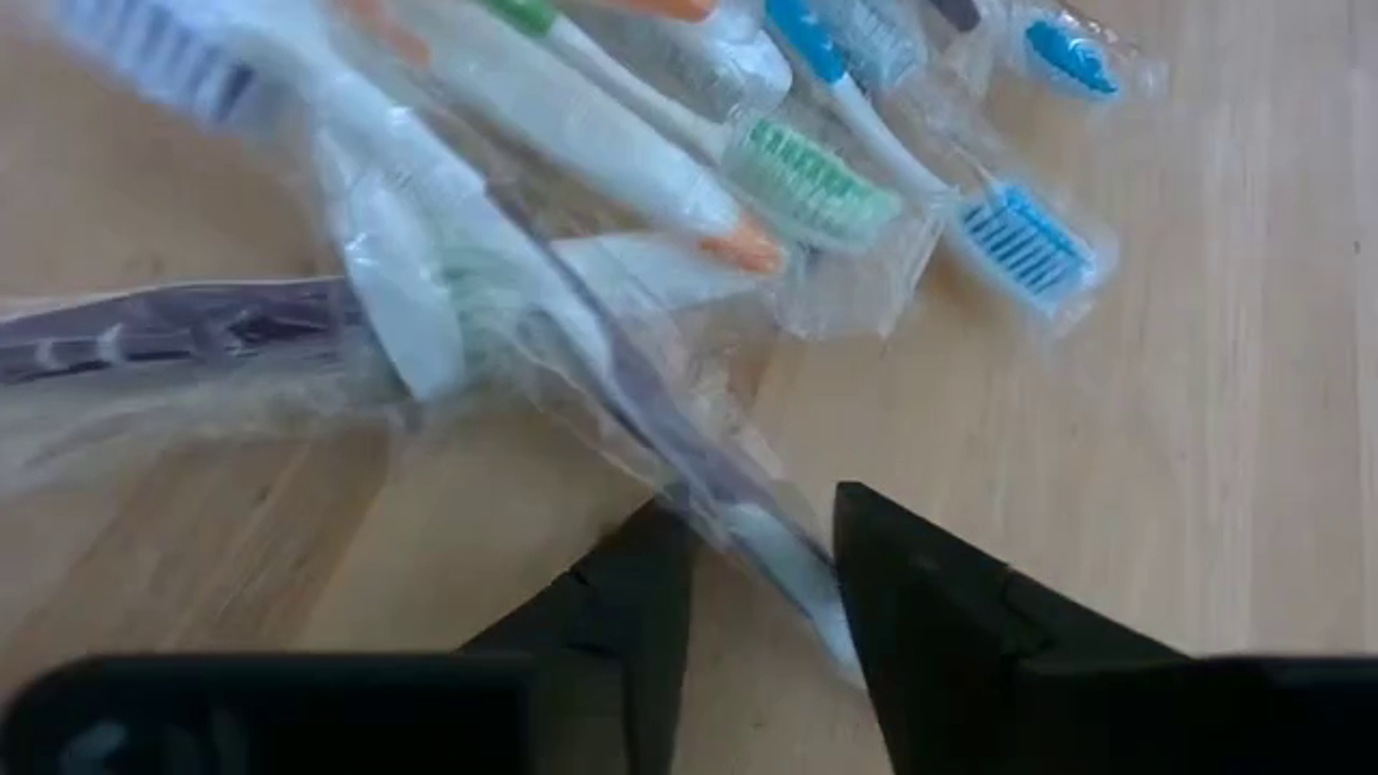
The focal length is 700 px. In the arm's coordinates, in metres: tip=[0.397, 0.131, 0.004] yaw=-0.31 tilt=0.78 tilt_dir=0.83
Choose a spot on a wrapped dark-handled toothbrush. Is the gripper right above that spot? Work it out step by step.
Wrapped dark-handled toothbrush: pixel (758, 554)
Spot straight below the gripper: (759, 507)
Gap right in the picture ≈ 0.001 m
Gap up in the picture ≈ -0.007 m
Picture right, in the arm's axes = (cos(yaw), sin(yaw)) = (cos(-0.31), sin(-0.31)) = (0.952, -0.305)
Picture up, in the arm's axes = (-sin(yaw), cos(yaw)) = (0.305, 0.952)
Move = gap right · picture right + gap up · picture up = 0.001 · (0.952, -0.305) + (-0.007) · (0.305, 0.952) = (-0.001, -0.007) m
Goal = tip + move = (0.397, 0.131) + (-0.001, -0.007) = (0.396, 0.124) m
Length of the move = √((-0.001)² + (-0.007)²) = 0.007 m
Lined up (within 0.02 m)? 0.007 < 0.02, so yes
